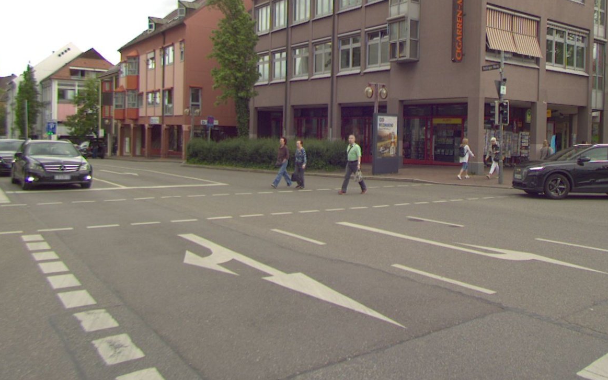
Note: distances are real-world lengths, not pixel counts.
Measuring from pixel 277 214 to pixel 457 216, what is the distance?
3655 millimetres

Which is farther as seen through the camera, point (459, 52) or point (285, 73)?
point (285, 73)

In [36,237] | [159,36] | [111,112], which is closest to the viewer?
[36,237]

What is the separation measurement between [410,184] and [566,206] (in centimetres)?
701

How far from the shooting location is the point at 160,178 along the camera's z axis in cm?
2022

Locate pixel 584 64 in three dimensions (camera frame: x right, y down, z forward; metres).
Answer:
(15.06, -6.43, 26.30)

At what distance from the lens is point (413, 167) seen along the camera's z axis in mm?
25538

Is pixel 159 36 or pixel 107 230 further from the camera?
pixel 159 36

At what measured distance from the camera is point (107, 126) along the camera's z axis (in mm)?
62653

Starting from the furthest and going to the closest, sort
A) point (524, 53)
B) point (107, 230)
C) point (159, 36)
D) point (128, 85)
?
point (128, 85), point (159, 36), point (524, 53), point (107, 230)

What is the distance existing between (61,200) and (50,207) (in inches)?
52.6

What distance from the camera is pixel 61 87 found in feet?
266

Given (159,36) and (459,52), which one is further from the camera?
(159,36)

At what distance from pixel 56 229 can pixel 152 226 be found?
1.42 meters

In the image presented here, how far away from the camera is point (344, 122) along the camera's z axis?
33.8m

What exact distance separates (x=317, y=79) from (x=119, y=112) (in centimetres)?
3343

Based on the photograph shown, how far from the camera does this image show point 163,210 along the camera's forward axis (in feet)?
36.0

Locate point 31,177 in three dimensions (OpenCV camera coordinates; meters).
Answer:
(-7.55, -0.37, 15.18)

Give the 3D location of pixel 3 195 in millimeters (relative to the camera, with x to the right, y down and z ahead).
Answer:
(-7509, 89, 13788)

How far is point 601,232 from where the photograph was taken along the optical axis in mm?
8535

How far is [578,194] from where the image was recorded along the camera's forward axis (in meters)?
15.6

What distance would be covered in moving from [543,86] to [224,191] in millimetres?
16802

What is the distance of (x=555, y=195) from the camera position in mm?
14555
